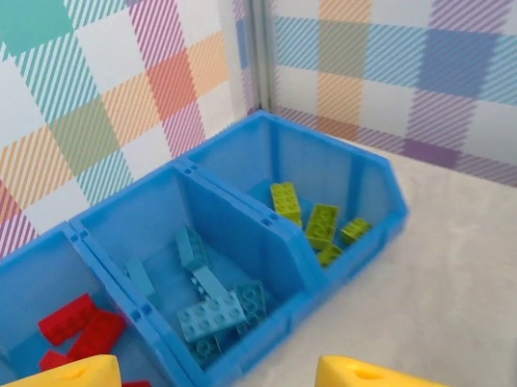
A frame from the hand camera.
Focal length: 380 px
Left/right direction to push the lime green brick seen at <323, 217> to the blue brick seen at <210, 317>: left.
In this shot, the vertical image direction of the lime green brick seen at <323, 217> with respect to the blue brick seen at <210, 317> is up.
